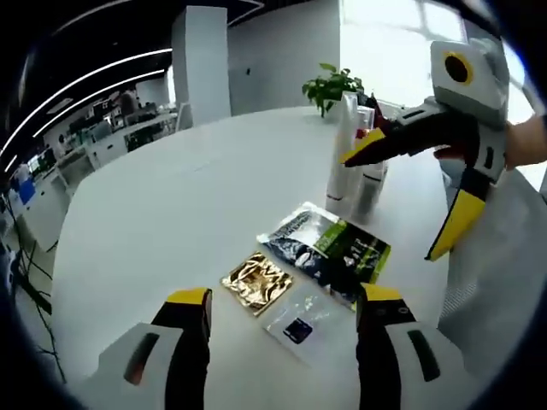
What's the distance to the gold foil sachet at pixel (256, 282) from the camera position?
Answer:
19.4 centimeters
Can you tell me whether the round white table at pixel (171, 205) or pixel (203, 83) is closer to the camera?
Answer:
the round white table at pixel (171, 205)
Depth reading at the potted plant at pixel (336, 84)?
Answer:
75.9 centimeters
